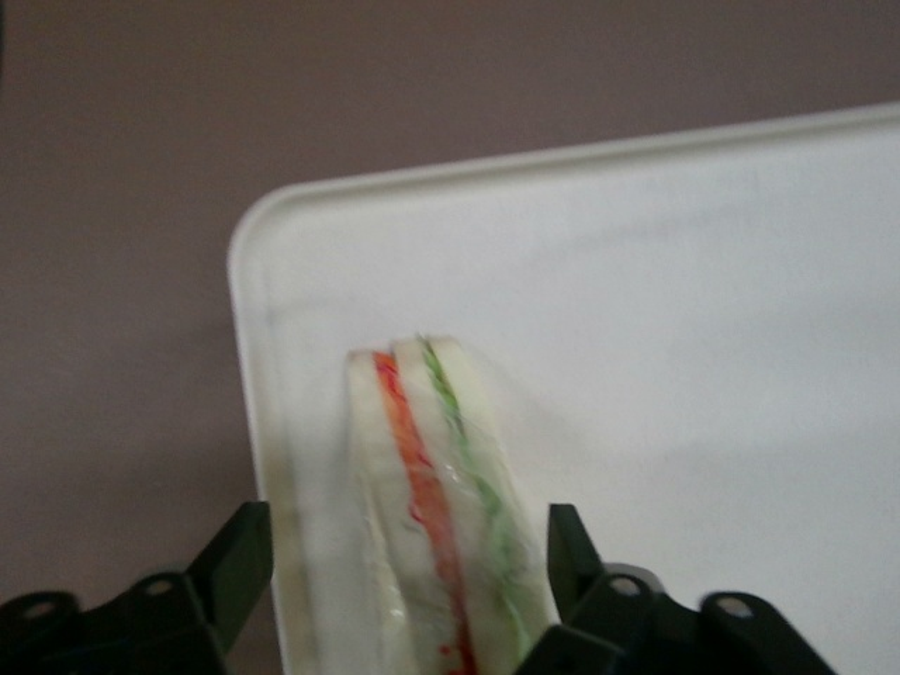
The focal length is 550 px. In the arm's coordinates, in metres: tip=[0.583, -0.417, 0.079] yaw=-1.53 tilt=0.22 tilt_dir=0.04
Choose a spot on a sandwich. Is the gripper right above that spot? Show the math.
Sandwich: at (438, 522)
Where the gripper would land: (419, 497)
Offset right in the image ≈ 0.007 m
Offset up in the image ≈ -0.008 m
Image right, in the arm's axes = (cos(yaw), sin(yaw)) = (cos(-1.53), sin(-1.53)) = (0.041, -0.999)
Image up, in the arm's axes = (-sin(yaw), cos(yaw)) = (0.999, 0.041)
Move = offset right × image right + offset up × image up = 0.007 × (0.041, -0.999) + (-0.008) × (0.999, 0.041) = (-0.008, -0.007) m
Target = tip + move = (0.583, -0.417) + (-0.008, -0.007) = (0.575, -0.424) m
Distance to move = √((-0.008)² + (-0.007)²) = 0.011 m
Lined up (within 0.02 m)? 0.011 < 0.02, so yes
